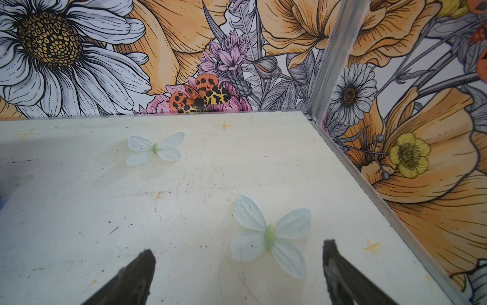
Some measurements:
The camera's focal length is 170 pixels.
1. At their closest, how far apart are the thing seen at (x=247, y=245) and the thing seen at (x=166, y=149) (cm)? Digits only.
12.8
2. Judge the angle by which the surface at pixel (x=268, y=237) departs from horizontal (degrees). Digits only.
1
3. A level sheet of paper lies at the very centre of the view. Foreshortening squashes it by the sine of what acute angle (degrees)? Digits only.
40
